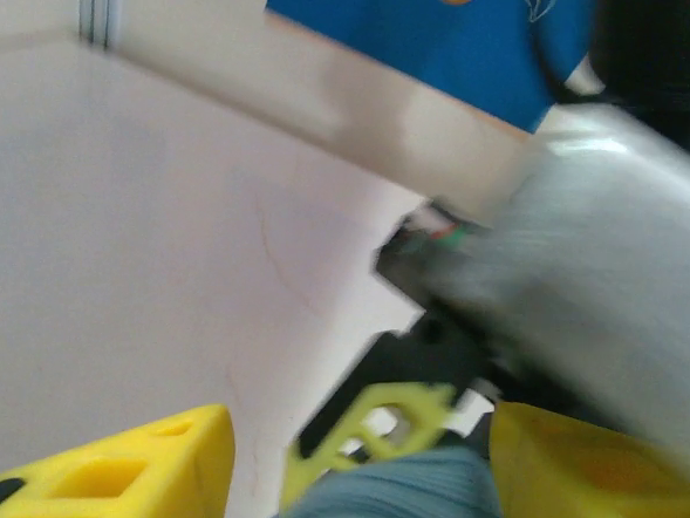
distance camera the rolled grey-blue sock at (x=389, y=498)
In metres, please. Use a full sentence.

In camera coordinates, the rolled grey-blue sock at (x=389, y=498) has a depth of 0.086 m.

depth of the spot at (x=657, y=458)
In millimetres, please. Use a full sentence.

The camera is separated from the spot at (x=657, y=458) by 66 mm.

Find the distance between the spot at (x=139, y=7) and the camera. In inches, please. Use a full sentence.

Relative to the camera, the spot at (x=139, y=7) sits at a depth of 26.5 in.

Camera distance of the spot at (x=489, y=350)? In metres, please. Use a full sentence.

From the lens, the spot at (x=489, y=350) is about 0.110 m away.

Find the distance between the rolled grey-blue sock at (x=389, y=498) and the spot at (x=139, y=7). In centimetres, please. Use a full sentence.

The 3D distance between the rolled grey-blue sock at (x=389, y=498) and the spot at (x=139, y=7) comes to 78.2 cm.

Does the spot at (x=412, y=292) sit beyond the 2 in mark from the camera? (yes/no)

yes

